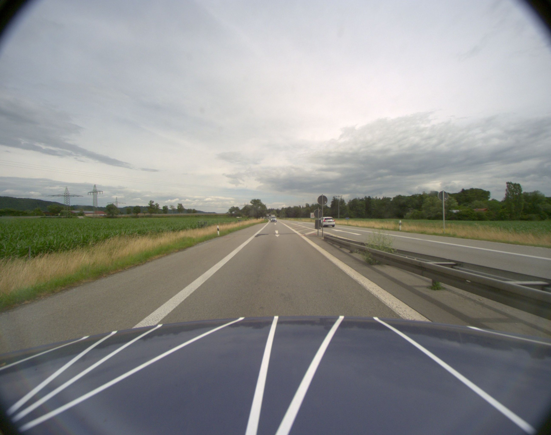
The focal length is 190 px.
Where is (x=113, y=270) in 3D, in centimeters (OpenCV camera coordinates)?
(-509, 160, 605)

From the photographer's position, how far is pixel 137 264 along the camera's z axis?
7.08m

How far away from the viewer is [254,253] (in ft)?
29.7

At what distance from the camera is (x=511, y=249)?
8.85 meters

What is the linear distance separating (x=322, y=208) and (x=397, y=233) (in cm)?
801

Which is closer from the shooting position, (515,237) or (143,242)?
(143,242)

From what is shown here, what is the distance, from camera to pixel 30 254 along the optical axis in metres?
9.91

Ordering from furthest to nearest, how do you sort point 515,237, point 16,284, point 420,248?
point 515,237
point 420,248
point 16,284

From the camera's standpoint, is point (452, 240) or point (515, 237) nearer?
point (452, 240)

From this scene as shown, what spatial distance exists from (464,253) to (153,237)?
22.4m

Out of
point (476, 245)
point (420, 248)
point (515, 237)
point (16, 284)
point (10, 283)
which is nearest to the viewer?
point (10, 283)

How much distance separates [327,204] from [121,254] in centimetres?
1452

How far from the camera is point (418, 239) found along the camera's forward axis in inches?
498

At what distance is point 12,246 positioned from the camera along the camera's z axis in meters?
11.9

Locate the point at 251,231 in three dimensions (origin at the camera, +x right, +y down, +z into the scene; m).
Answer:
(-2.89, 1.43, 22.63)

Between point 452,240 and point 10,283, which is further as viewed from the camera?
point 452,240

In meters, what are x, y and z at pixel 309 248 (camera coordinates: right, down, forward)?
(1.72, 1.51, 10.14)

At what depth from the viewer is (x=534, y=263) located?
644 cm

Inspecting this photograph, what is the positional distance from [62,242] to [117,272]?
11.8 metres

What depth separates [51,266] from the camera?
8.39 m

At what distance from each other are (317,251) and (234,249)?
14.1ft

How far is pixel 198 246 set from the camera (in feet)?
39.5

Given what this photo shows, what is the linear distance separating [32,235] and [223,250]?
23202mm
